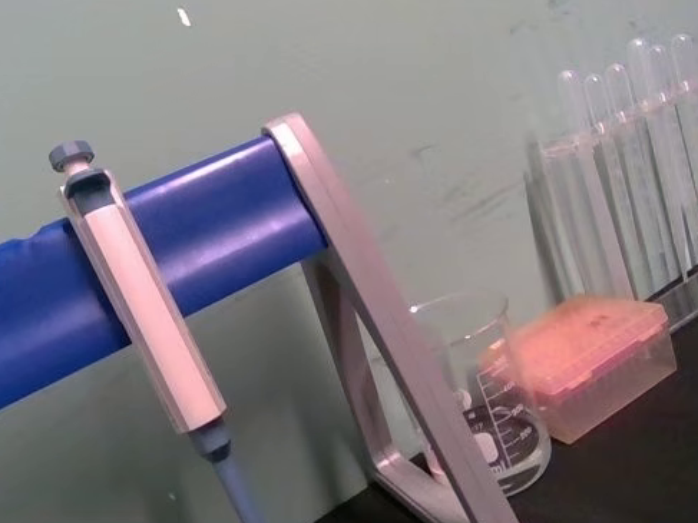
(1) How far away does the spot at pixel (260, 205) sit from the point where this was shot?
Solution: 0.282 m
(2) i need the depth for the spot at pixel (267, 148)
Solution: 0.293 m
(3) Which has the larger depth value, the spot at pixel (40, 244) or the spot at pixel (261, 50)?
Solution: the spot at pixel (261, 50)
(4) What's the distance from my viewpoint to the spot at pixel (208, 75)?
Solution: 0.442 m
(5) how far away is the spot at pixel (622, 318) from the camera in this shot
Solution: 0.487 m
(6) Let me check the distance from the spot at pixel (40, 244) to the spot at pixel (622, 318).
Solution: 0.447 m
